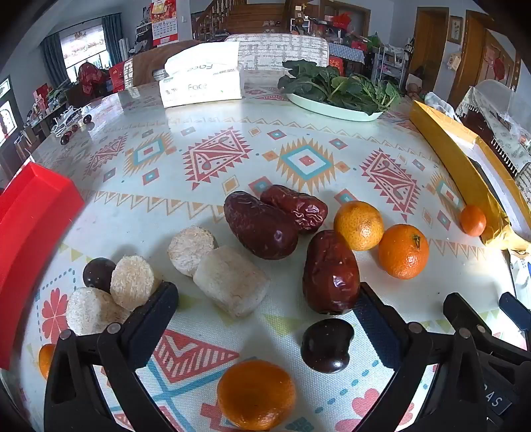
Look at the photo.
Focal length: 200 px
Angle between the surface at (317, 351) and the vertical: 62°
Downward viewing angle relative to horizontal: 52°
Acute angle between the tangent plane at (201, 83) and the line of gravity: 4°
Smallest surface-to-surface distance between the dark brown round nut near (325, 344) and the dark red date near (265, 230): 4 centimetres
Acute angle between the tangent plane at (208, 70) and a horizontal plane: 27°
